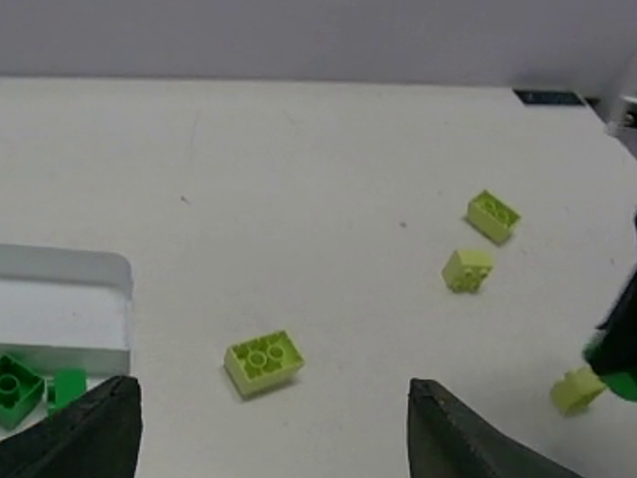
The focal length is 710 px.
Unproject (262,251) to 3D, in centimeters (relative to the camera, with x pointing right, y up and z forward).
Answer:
(-4.8, -1.1, 59.4)

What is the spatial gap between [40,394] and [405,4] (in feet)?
1.787

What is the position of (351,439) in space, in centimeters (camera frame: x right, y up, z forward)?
(2.4, -14.4, 49.4)

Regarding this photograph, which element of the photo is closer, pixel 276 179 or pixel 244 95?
pixel 276 179

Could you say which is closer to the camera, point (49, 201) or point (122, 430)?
point (122, 430)

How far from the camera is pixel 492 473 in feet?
0.293

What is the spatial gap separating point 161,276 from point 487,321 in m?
0.283

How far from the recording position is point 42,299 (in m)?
0.495

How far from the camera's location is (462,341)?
593 millimetres

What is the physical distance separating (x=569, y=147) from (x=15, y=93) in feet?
2.031

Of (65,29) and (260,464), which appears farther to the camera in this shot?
(65,29)

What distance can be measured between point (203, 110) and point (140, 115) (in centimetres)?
6.4

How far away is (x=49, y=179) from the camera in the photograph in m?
0.578

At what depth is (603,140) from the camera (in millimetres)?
903

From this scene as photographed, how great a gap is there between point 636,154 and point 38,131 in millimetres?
712

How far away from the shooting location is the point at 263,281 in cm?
57.2

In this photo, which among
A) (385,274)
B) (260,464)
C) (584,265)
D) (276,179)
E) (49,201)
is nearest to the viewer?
(260,464)

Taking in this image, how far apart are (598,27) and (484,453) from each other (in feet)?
3.012

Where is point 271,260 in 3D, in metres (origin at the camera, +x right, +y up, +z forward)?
(-0.040, -0.019, 0.591)

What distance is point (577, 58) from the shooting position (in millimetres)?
932

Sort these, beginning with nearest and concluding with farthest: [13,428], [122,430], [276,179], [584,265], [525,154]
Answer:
[122,430] → [13,428] → [276,179] → [584,265] → [525,154]

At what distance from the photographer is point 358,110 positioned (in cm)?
78.2

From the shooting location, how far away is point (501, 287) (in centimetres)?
65.6
